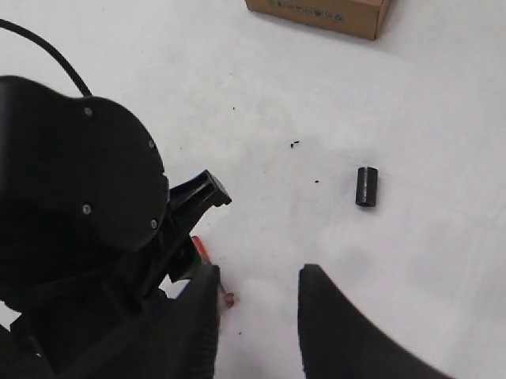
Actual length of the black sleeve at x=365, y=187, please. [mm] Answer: In real life, the black sleeve at x=365, y=187 is about 35 mm long.
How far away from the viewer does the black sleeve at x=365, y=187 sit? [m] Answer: From where the picture was taken, the black sleeve at x=365, y=187 is about 0.336 m away.
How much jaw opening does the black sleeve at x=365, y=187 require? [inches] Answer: For the black sleeve at x=365, y=187, the width is 0.7 in.
